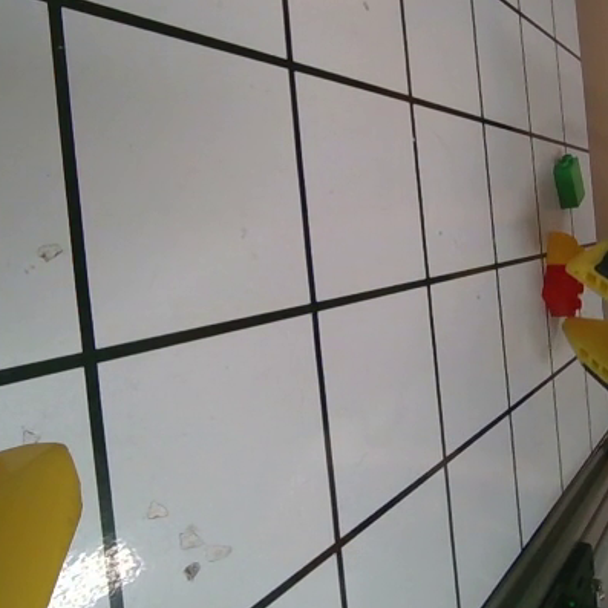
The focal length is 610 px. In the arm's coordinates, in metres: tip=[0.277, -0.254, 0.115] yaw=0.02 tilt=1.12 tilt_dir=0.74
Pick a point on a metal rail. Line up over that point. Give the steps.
Metal rail: pixel (553, 558)
Spot straight below the gripper: (18, 431)
Offset right in the picture ≈ 0.405 m
Offset up in the picture ≈ -0.131 m
Picture right, in the arm's axes = (cos(yaw), sin(yaw)) = (cos(0.02), sin(0.02)) = (1.000, 0.020)
Picture up, in the arm's axes = (-sin(yaw), cos(yaw)) = (-0.020, 1.000)
Move = offset right · picture right + offset up · picture up = 0.405 · (1.000, 0.020) + (-0.131) · (-0.020, 1.000) = (0.408, -0.123) m
Target = tip + move = (0.277, -0.254) + (0.408, -0.123) = (0.685, -0.377) m
Distance to move = √(0.408² + (-0.123)²) = 0.426 m
Lined up already (within 0.02 m)? 0.426 ≥ 0.02, so no
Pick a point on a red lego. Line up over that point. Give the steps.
Red lego: pixel (559, 290)
Spot straight below the gripper: (18, 431)
Offset right in the picture ≈ 0.421 m
Offset up in the picture ≈ 0.075 m
Picture right, in the arm's axes = (cos(yaw), sin(yaw)) = (cos(0.02), sin(0.02)) = (1.000, 0.020)
Picture up, in the arm's axes = (-sin(yaw), cos(yaw)) = (-0.020, 1.000)
Move = offset right · picture right + offset up · picture up = 0.421 · (1.000, 0.020) + 0.075 · (-0.020, 1.000) = (0.419, 0.083) m
Target = tip + move = (0.277, -0.254) + (0.419, 0.083) = (0.696, -0.171) m
Distance to move = √(0.419² + 0.083²) = 0.427 m
Lined up already (within 0.02 m)? 0.427 ≥ 0.02, so no
